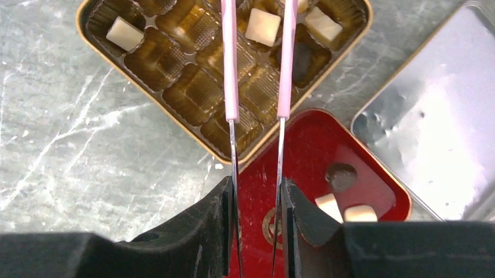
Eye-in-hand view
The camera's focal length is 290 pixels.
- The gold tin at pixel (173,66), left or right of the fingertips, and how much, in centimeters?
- 8.6 cm left, approximately.
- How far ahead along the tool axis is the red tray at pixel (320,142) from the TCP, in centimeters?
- Approximately 12.0 cm.
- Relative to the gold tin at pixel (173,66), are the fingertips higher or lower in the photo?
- The fingertips are lower in the photo.
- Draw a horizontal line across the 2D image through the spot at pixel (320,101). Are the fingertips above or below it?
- The fingertips appear below the spot at pixel (320,101) in the 2D image.
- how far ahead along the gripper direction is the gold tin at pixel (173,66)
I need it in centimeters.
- About 14.8 cm, forward only.
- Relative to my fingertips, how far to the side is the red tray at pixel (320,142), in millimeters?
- I'd say 59 mm right.
